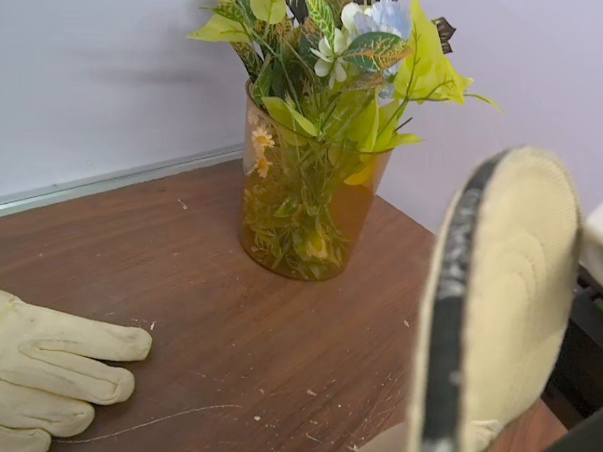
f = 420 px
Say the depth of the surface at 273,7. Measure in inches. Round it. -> Around 17 inches.
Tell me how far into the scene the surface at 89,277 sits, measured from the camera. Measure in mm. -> I'd say 451 millimeters.
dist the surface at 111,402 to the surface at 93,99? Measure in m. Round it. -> Roughly 0.32 meters in a straight line.
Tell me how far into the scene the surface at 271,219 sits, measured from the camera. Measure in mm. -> Maybe 499 millimeters.
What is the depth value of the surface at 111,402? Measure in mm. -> Around 341 millimeters.
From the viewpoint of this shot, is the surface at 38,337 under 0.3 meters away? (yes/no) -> no
